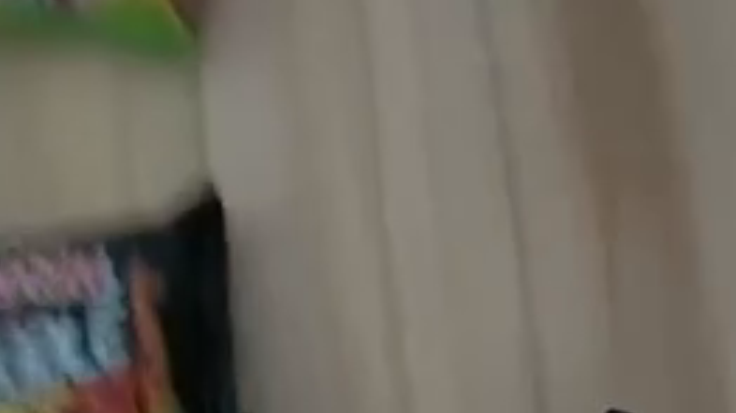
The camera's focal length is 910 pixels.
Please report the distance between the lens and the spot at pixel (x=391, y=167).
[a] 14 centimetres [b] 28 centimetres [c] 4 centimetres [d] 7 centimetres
[b] 28 centimetres
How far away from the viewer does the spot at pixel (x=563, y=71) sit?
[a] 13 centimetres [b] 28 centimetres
[b] 28 centimetres
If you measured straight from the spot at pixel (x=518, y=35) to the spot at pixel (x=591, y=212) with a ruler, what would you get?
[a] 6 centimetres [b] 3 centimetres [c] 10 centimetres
[a] 6 centimetres
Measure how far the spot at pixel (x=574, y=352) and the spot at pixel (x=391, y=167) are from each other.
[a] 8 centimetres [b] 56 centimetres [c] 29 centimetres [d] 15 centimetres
[a] 8 centimetres
